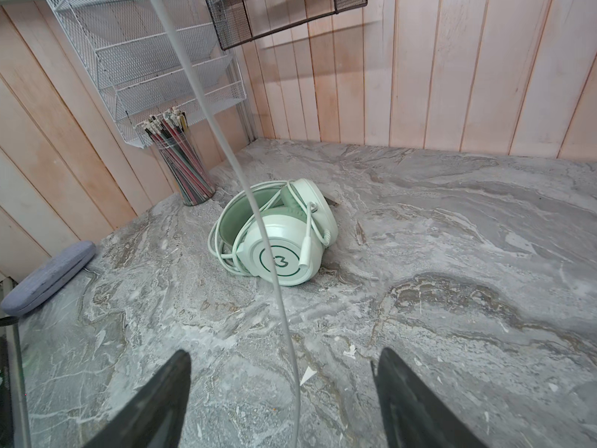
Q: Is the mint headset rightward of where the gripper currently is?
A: yes
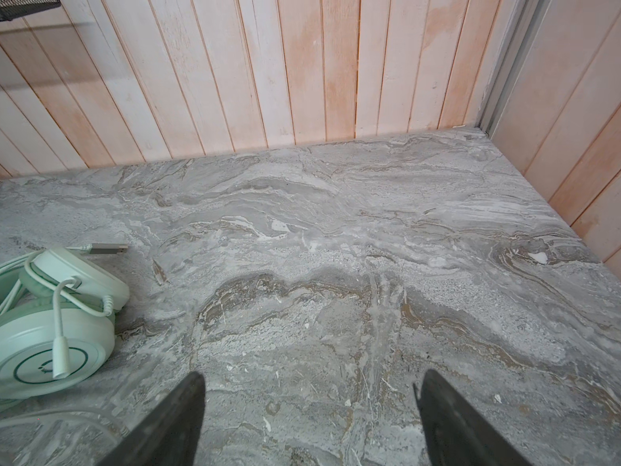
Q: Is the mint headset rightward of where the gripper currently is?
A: no
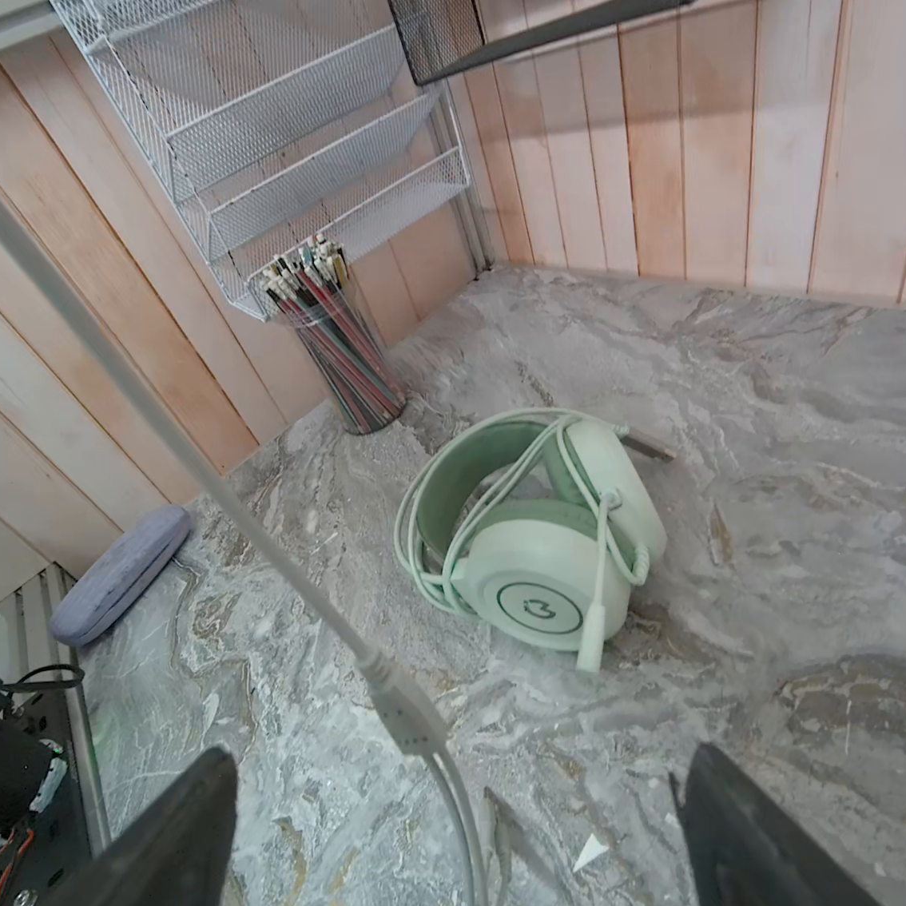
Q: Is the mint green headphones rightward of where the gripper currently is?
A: yes
